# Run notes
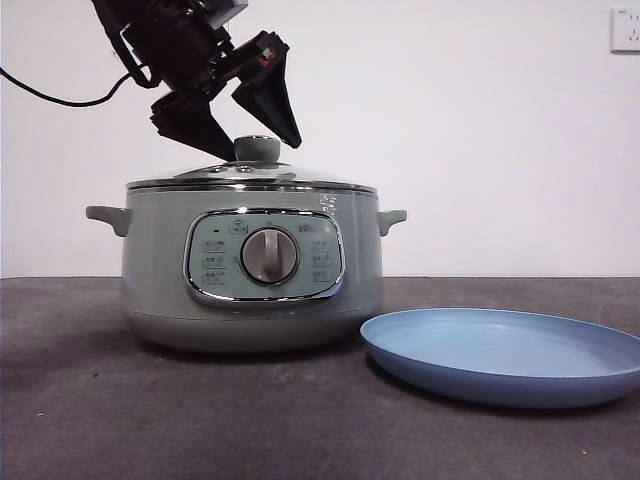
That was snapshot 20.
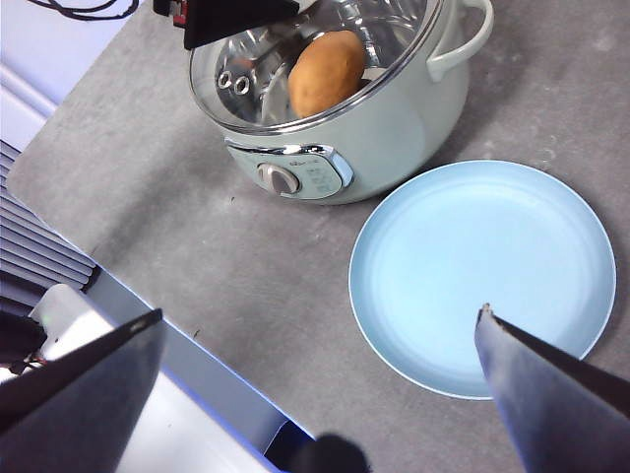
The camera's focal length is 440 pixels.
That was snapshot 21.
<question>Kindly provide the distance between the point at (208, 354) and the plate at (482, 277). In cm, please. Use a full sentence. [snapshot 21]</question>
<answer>Between the point at (208, 354) and the plate at (482, 277), the distance is 27.3 centimetres.</answer>
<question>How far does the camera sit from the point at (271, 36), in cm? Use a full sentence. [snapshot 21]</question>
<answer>From the lens, the point at (271, 36) is about 45.5 centimetres away.</answer>
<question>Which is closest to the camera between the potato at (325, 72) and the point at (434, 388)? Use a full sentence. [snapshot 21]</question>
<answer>Measured from the camera, the closer of the potato at (325, 72) and the point at (434, 388) is the point at (434, 388).</answer>
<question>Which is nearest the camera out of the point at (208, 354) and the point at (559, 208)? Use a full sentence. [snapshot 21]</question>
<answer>Between the point at (559, 208) and the point at (208, 354), the nearer to the camera turns out to be the point at (559, 208).</answer>
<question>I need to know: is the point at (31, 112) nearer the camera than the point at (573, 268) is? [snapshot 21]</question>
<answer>No</answer>
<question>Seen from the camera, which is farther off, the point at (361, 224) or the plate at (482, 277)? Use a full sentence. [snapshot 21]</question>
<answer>Checking the point at (361, 224) against the plate at (482, 277), the farther from the camera turns out to be the point at (361, 224).</answer>
